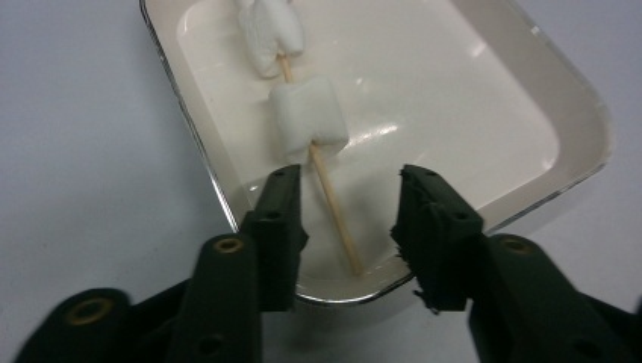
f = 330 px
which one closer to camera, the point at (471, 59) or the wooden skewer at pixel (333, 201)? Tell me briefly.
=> The wooden skewer at pixel (333, 201) sits closer.
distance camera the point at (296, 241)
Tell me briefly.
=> 8.0 cm from the camera.
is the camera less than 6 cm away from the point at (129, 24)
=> no
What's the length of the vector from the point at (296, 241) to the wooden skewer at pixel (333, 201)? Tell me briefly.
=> It comes to 3.9 cm.
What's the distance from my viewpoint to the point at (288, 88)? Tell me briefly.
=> It's 12.0 cm away.
